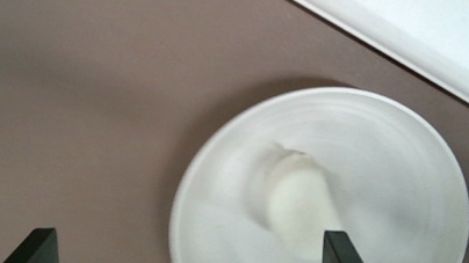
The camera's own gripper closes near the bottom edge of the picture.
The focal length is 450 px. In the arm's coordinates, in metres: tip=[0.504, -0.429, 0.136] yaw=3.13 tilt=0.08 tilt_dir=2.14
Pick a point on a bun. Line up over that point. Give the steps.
Bun: pixel (295, 198)
Spot straight below the gripper: (193, 145)
Error right in the image ≈ 0.067 m
Error up in the image ≈ -0.036 m
Image right, in the arm's axes = (cos(yaw), sin(yaw)) = (cos(3.13), sin(3.13)) = (-1.000, 0.012)
Image up, in the arm's axes = (-sin(yaw), cos(yaw)) = (-0.012, -1.000)
Move = error right × image right + error up × image up = 0.067 × (-1.000, 0.012) + (-0.036) × (-0.012, -1.000) = (-0.067, 0.037) m
Goal = tip + move = (0.504, -0.429) + (-0.067, 0.037) = (0.437, -0.392) m
Length of the move = √((-0.067)² + 0.037²) = 0.077 m
Lined up already (within 0.02 m)? 0.077 ≥ 0.02, so no
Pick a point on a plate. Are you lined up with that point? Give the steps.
Plate: pixel (401, 187)
Spot straight below the gripper: (193, 145)
Error right in the image ≈ 0.143 m
Error up in the image ≈ -0.033 m
Image right, in the arm's axes = (cos(yaw), sin(yaw)) = (cos(3.13), sin(3.13)) = (-1.000, 0.012)
Image up, in the arm's axes = (-sin(yaw), cos(yaw)) = (-0.012, -1.000)
Move = error right × image right + error up × image up = 0.143 × (-1.000, 0.012) + (-0.033) × (-0.012, -1.000) = (-0.143, 0.035) m
Goal = tip + move = (0.504, -0.429) + (-0.143, 0.035) = (0.361, -0.394) m
Length of the move = √((-0.143)² + 0.035²) = 0.147 m
Lined up (within 0.02 m)? 0.147 ≥ 0.02, so no
